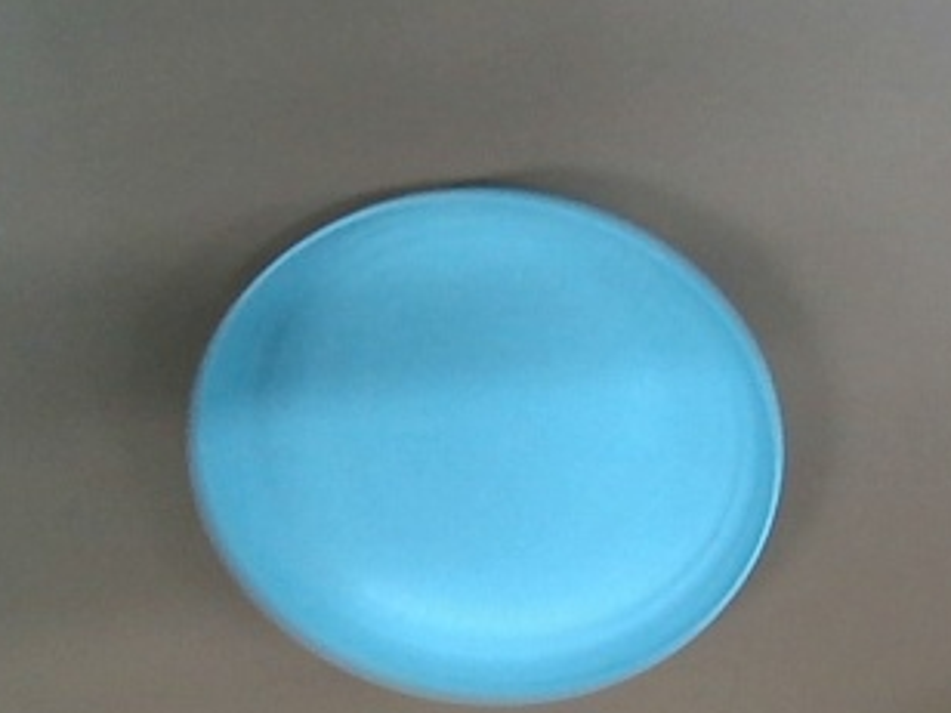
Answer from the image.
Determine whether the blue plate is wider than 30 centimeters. no
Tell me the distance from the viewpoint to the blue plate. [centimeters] about 42.2 centimeters
